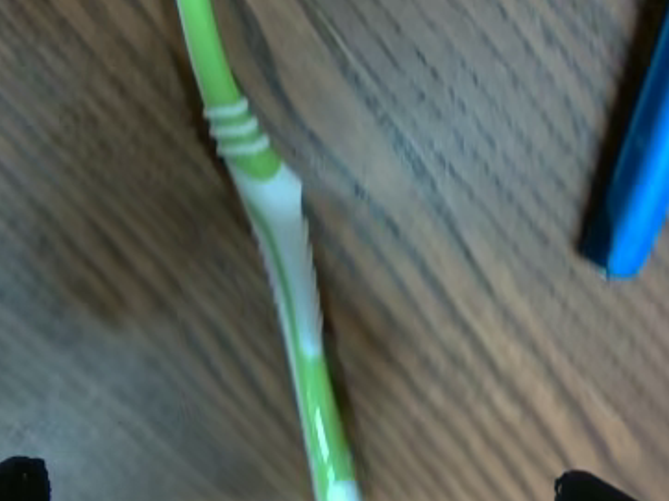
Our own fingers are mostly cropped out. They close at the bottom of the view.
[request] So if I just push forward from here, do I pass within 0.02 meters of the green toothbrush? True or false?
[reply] False
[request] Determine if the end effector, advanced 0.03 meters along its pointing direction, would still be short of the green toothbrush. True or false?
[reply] True
